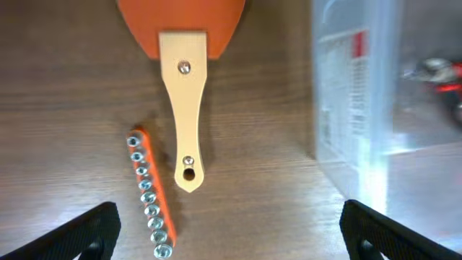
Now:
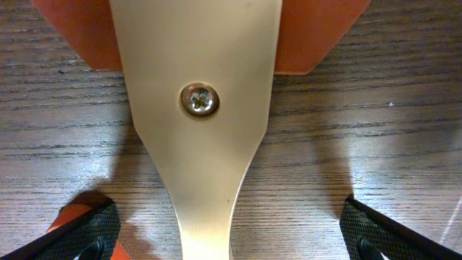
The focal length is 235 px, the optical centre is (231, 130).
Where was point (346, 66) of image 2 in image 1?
[239, 60]
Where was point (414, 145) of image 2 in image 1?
[273, 92]
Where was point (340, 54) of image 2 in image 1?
[235, 56]
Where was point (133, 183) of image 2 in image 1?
[157, 116]
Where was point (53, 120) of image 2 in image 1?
[127, 85]
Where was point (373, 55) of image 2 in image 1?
[247, 56]
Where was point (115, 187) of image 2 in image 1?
[148, 119]
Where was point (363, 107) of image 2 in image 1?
[248, 76]
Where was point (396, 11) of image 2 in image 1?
[250, 42]
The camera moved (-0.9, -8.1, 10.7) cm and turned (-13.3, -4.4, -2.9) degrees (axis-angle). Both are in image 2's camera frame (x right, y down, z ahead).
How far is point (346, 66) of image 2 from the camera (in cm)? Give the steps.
Same point in image 1: (239, 60)
Lens distortion: small
With the camera's turn undone = (239, 60) rotated by (13.3, 4.4, 2.9) degrees = (264, -5)
Parallax in x = 264 − 346 = -82 px
Pixels from centre = 264 − 231 = 33 px
Depth = (focal length × move right − pixels from centre × move ahead) ÷ parallax = (235 × (-0.9) − 33 × 10.7) ÷ (-82) = (-211.5 − 353.1) ÷ (-82) = -564.6 ÷ (-82) = 6.9 cm
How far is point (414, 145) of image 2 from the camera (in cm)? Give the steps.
Same point in image 1: (273, 92)
Lens distortion: small
With the camera's turn undone = (273, 92) rotated by (13.3, 4.4, 2.9) degrees = (299, 34)
Parallax in x = 299 − 414 = -115 px
Pixels from centre = 299 − 231 = 68 px
Depth = (focal length × move right − pixels from centre × move ahead) ÷ parallax = (235 × (-0.9) − 68 × 10.7) ÷ (-115) = (-211.5 − 727.6) ÷ (-115) = -939.1 ÷ (-115) = 8.2 cm
